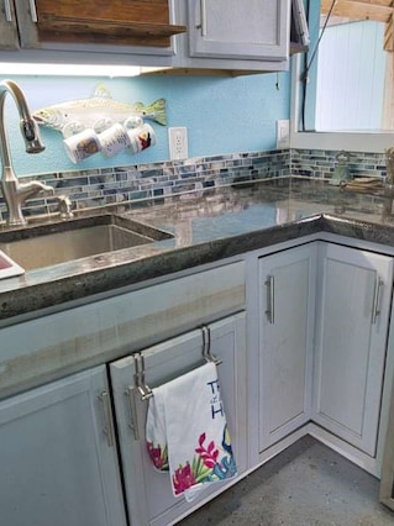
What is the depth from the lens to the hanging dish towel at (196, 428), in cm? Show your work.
Edge pixels: (174, 378), (196, 489)
Physical size across the view ~ 29.1 cm
Size in pixels = sqrt((196 - 174)**2 + (489 - 378)**2) = 113 px
Focal length ~ 440 px
Depth = focal length * physical size / size in pixels = 440 * 29.1 / 113 = 113.3 cm
